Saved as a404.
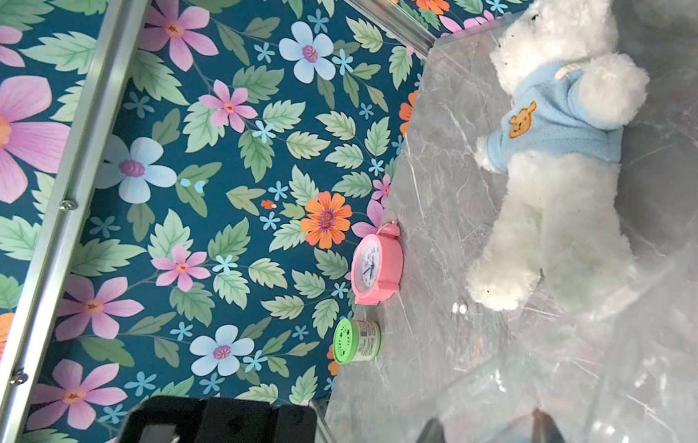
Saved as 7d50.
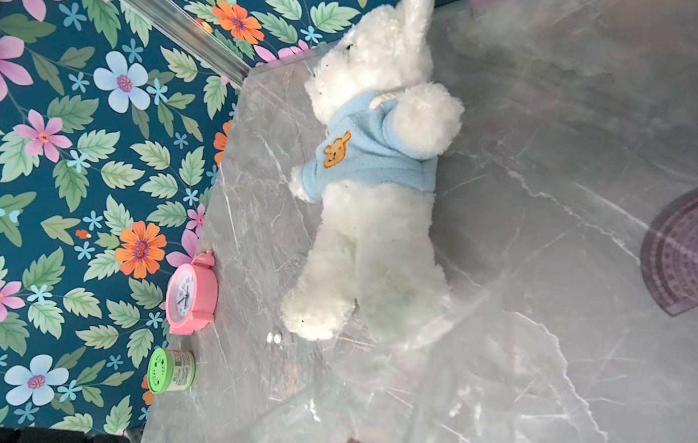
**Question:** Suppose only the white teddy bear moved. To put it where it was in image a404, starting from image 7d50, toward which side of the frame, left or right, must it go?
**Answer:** Right

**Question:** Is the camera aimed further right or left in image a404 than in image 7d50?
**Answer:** Left

